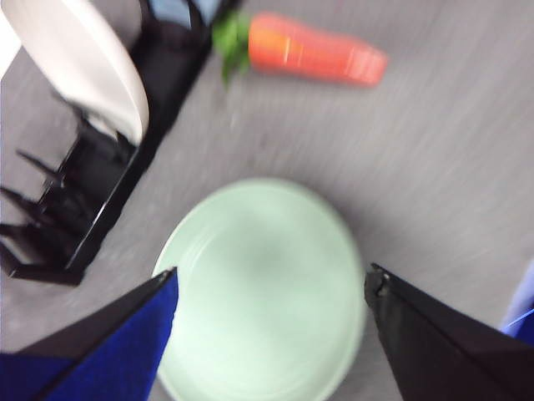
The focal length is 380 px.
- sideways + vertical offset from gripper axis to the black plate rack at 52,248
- left: 25.1 centimeters, then down: 13.1 centimeters
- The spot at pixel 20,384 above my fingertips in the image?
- no
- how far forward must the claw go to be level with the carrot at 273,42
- approximately 28.2 centimeters
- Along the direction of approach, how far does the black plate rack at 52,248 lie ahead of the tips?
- approximately 27.3 centimeters
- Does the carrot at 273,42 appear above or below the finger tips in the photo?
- above
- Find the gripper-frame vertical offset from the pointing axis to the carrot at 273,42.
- up: 8.7 centimeters
